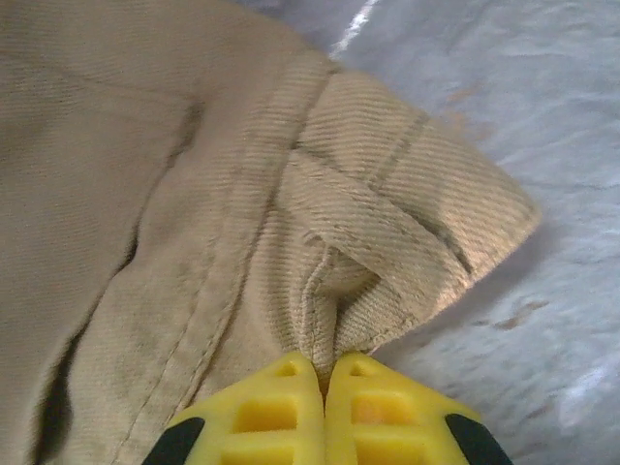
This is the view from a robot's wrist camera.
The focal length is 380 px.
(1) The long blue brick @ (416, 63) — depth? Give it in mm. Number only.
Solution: Long blue brick not found
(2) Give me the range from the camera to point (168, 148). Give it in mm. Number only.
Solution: 118
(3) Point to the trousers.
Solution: (194, 194)
